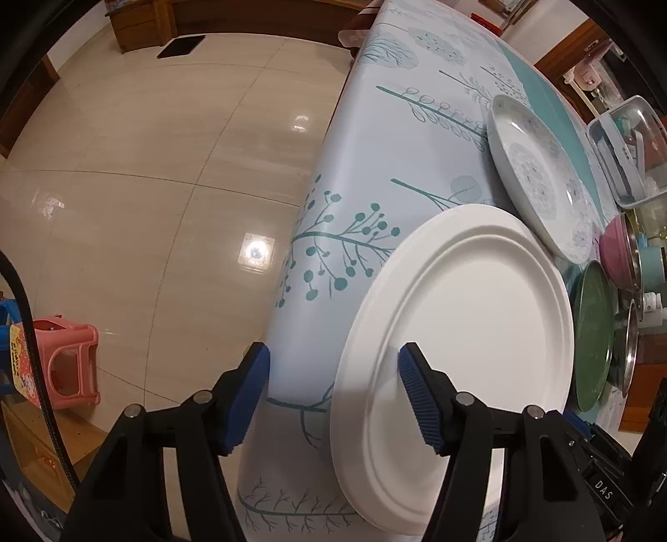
Depth reading at pixel <326, 436>, in centimetres?
11.4 cm.

Depth reading at pixel <184, 262>, in centimetres?
79.3 cm.

Depth reading at pixel <143, 363>, in centimetres?
71.1 cm.

Depth reading at pixel <167, 395>, in centimetres?
72.0 cm.

Depth reading at pixel <178, 444>, in centimetres?
5.0 cm.

